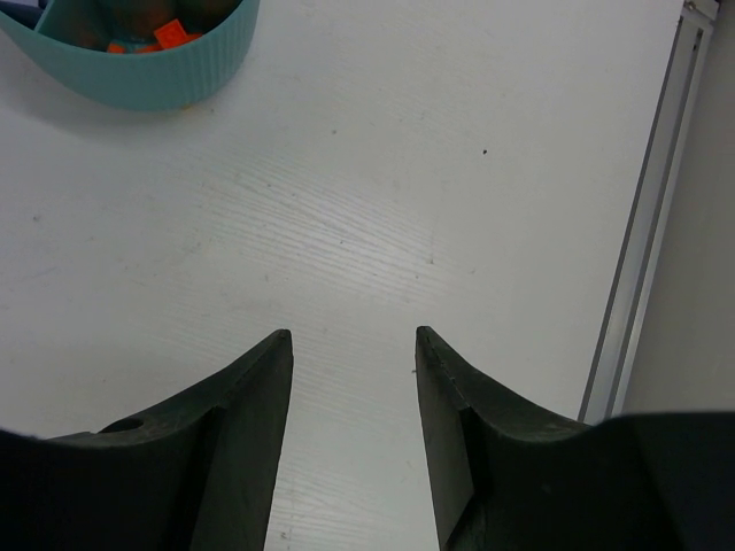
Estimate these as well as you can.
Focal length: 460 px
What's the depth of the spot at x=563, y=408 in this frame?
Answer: 39.5 cm
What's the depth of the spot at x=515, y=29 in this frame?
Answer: 39.3 cm
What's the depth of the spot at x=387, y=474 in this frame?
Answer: 34.3 cm
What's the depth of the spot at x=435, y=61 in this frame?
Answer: 36.8 cm
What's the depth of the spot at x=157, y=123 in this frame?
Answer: 30.3 cm
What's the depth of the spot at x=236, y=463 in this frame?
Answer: 8.7 cm
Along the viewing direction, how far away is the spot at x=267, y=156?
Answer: 32.4 cm
